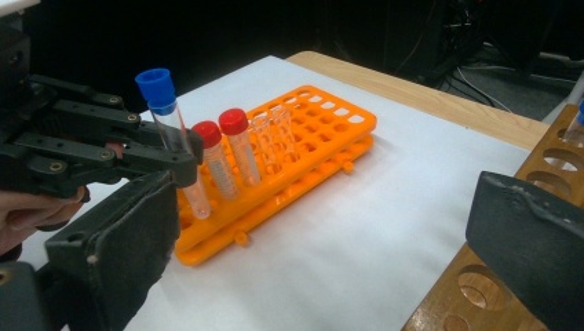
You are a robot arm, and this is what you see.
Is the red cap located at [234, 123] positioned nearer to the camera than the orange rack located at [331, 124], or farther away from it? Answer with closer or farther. Closer.
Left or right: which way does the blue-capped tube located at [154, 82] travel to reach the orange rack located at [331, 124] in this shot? Right.
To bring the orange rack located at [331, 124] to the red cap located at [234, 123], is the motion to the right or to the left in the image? Left.
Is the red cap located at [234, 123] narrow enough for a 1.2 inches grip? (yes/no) Yes.
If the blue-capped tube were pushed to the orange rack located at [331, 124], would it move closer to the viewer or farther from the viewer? Farther.
